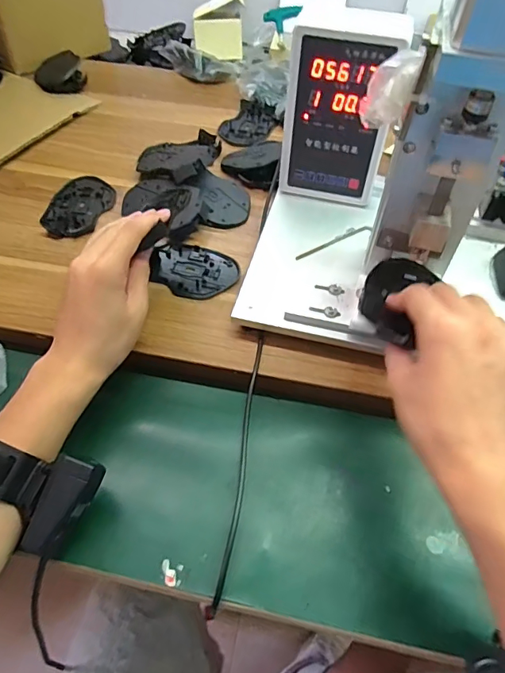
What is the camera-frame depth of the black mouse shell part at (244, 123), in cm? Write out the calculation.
Edges: (265, 103), (229, 145)
Real span parallel to the image plane ≈ 8.3 cm
Apparent span = sqrt((265 - 229)^2 + (145 - 103)^2) = 55 px
Focal length ≈ 460 px
Depth = focal length * real span / apparent span = 460 * 8.3 / 55 = 69.4 cm
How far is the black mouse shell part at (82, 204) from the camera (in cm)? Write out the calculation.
Edges: (100, 178), (51, 238)
Real span parallel to the image plane ≈ 9.3 cm
Apparent span = sqrt((100 - 51)^2 + (238 - 178)^2) = 77 px
Depth = focal length * real span / apparent span = 460 * 9.3 / 77 = 55.6 cm
